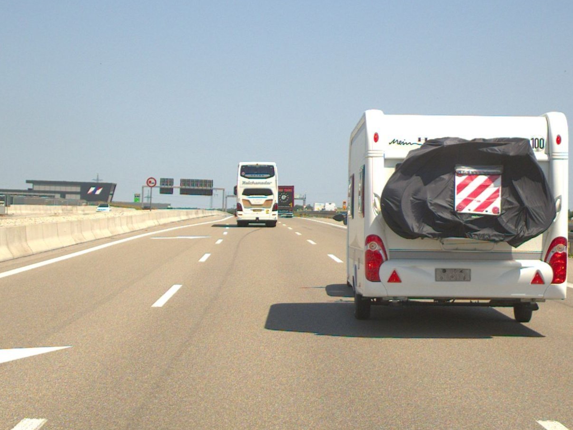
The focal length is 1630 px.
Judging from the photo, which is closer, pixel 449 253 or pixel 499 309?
pixel 449 253

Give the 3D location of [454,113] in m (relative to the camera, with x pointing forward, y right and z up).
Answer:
(17.06, 1.76, 1.06)

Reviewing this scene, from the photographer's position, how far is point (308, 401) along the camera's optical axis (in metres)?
12.4

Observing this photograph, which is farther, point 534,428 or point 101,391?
point 101,391

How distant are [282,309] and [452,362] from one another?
695 centimetres

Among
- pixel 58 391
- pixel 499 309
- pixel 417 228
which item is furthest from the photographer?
pixel 499 309

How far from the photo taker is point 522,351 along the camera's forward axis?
657 inches

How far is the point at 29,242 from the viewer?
139ft

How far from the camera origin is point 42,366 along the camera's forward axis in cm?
1470

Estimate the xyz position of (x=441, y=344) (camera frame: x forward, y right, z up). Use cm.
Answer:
(1728, 164, -136)

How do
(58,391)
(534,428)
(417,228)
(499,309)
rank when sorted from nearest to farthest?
(534,428), (58,391), (417,228), (499,309)

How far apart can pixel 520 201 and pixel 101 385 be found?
511 cm

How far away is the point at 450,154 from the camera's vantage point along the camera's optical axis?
53.7 ft

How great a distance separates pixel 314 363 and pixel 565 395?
303 cm

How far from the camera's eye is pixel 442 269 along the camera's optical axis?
16.8 m

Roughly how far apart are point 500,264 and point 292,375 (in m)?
3.62

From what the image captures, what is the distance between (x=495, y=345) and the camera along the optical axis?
17.2m

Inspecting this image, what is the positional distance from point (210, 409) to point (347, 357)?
4077 mm

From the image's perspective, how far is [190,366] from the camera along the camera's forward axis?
14.9 metres

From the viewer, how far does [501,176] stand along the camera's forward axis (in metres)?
16.4

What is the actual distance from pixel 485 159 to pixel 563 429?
5.83m

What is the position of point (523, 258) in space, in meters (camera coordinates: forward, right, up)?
(16.88, 2.46, -0.44)

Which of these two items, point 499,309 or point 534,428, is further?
point 499,309
